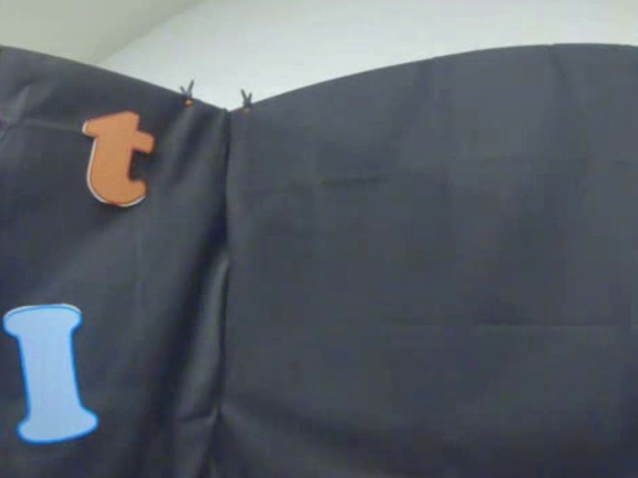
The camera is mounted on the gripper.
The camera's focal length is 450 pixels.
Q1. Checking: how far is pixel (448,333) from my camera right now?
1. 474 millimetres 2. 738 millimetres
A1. 2

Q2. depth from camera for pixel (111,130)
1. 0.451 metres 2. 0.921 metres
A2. 2

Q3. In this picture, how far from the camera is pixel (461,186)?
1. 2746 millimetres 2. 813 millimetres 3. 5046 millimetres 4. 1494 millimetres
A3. 2

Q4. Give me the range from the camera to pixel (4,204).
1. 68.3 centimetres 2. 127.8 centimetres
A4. 1

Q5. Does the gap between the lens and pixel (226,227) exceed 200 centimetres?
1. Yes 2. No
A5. 2

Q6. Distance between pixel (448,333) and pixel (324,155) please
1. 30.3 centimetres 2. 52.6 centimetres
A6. 2

